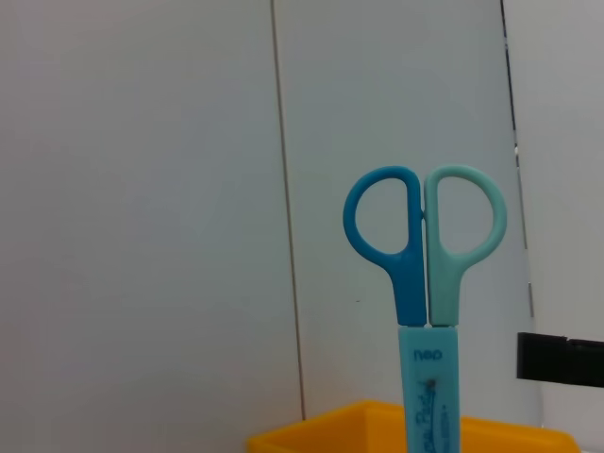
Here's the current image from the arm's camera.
**Question:** Compared with the spot at pixel (343,121), is the spot at pixel (191,183) farther from the camera? (Y/N)
**Answer:** N

**Question:** The spot at pixel (77,422) — depth? [mm]
**Answer:** 355 millimeters

**Question:** Depth of the spot at pixel (97,334) from the viewer? [mm]
**Answer:** 368 millimeters

**Question:** The spot at pixel (523,276) is how far from the camera? [mm]
**Answer:** 752 millimeters

